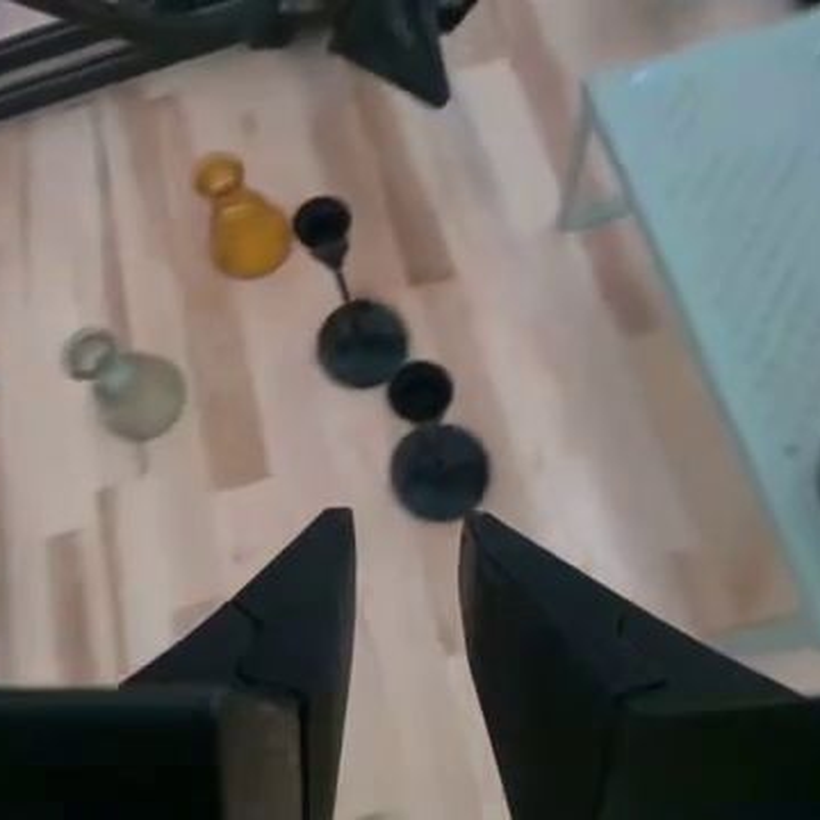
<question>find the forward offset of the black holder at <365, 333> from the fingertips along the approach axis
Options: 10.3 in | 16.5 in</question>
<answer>16.5 in</answer>
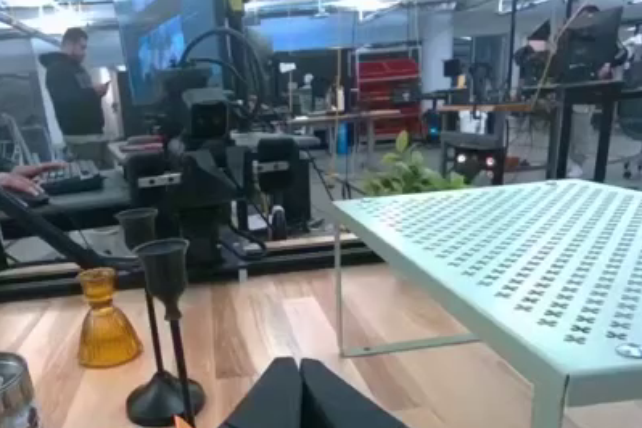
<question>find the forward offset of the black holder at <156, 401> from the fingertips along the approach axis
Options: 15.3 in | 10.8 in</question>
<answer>10.8 in</answer>
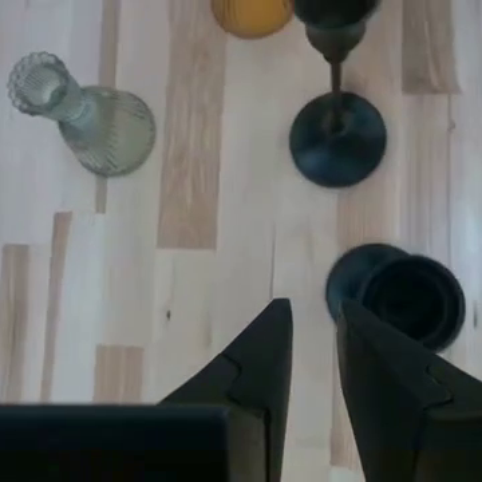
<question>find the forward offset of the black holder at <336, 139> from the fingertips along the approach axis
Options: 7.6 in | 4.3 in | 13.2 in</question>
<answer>7.6 in</answer>
